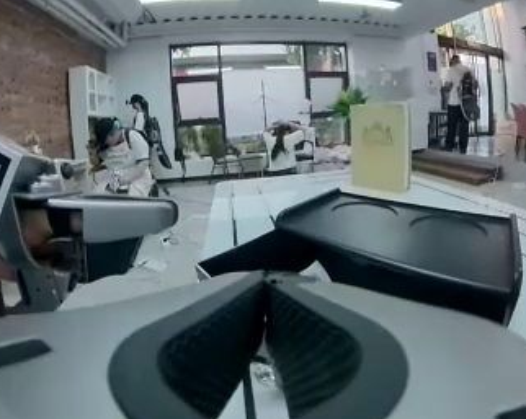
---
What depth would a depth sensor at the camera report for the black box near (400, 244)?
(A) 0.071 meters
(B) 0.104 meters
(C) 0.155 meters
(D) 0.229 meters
D
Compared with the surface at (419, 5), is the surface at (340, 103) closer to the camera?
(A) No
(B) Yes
B
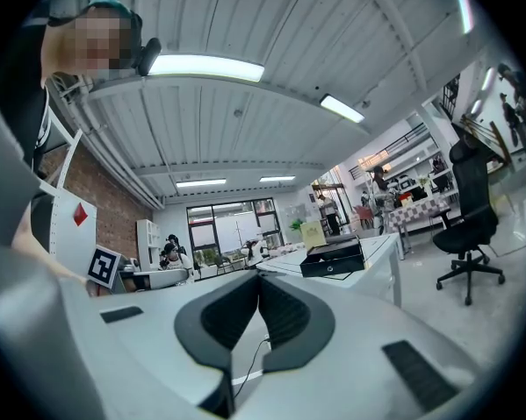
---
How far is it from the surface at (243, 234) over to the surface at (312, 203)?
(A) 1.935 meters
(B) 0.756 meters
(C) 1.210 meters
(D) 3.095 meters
D
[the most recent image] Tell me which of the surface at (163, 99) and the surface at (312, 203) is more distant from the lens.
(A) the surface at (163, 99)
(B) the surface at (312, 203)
B
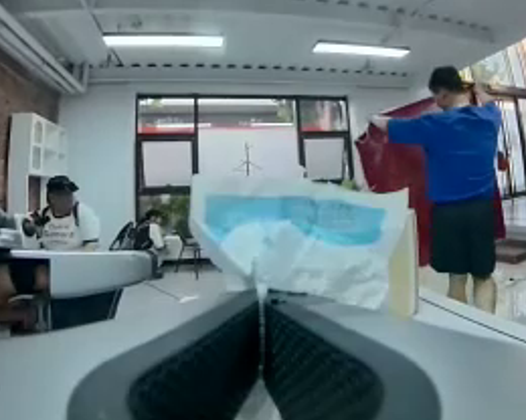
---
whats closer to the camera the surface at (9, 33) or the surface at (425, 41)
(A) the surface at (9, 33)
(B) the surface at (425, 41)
A
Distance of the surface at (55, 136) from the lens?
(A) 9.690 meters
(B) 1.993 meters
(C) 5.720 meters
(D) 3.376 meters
D
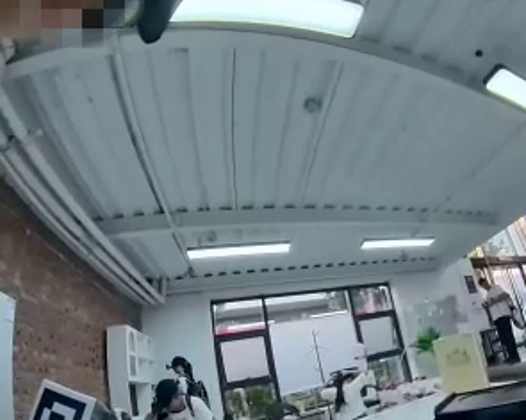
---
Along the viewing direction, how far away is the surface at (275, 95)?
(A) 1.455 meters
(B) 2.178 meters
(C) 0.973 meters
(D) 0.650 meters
B
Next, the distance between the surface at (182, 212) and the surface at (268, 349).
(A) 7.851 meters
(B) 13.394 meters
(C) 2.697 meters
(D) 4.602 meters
C
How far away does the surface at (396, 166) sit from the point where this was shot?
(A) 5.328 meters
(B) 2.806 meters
B
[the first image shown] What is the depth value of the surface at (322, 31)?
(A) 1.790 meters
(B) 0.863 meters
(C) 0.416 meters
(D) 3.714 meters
D
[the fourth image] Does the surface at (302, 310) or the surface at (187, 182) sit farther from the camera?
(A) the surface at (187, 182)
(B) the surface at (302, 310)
B
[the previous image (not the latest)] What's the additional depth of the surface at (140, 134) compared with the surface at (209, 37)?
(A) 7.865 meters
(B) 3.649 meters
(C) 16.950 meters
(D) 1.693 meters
D
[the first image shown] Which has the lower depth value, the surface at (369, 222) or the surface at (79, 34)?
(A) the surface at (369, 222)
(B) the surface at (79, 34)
A
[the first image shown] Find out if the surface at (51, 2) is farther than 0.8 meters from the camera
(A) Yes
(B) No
A
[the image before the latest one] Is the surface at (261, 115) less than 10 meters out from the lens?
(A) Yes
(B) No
A
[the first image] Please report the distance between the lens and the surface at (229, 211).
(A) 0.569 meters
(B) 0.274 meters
A
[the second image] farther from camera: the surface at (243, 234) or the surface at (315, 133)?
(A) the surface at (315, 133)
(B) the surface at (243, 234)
B
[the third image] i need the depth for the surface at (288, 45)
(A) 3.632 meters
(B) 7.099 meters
A
